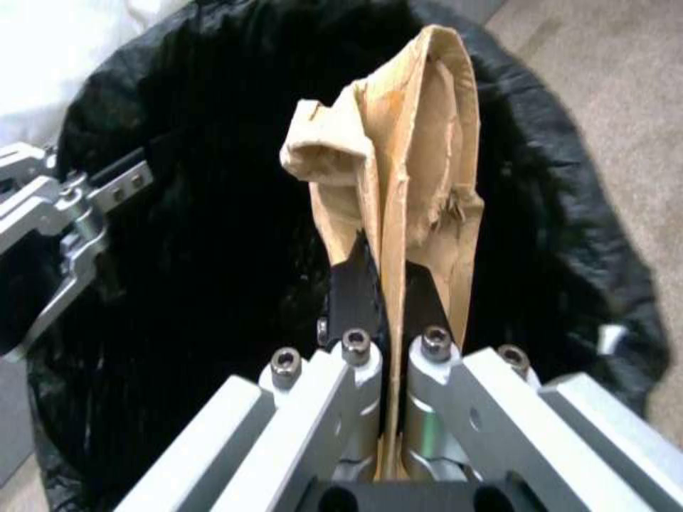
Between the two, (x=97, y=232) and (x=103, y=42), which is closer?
(x=97, y=232)

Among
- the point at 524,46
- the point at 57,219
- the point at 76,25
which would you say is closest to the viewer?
the point at 57,219

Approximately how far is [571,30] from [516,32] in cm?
11.1

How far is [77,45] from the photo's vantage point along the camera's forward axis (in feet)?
1.356

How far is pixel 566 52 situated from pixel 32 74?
89.4 cm

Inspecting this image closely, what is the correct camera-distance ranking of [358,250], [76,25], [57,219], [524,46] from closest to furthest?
[358,250] < [57,219] < [76,25] < [524,46]

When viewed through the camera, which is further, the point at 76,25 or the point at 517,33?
the point at 517,33

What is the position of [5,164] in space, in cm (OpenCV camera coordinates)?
(-15.8, -3.3, 16.2)

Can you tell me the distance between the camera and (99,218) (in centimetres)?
17.9

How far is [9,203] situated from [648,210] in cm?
66.0

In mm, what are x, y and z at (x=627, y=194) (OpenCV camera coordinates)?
(417, -70, 500)

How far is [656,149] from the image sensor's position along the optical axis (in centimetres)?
52.3

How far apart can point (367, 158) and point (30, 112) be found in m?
0.497

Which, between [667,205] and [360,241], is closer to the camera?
[360,241]

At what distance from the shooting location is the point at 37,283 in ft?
0.531

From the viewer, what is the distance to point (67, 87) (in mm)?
421

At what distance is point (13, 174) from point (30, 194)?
20 mm

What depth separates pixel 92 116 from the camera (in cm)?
17.4

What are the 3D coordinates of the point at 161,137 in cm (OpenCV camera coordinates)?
(-10.5, -5.3, 20.0)

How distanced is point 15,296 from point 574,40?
91.9 cm

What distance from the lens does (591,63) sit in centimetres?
66.6

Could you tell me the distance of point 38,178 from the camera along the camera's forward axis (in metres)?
0.163

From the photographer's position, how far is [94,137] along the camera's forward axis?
17.8cm
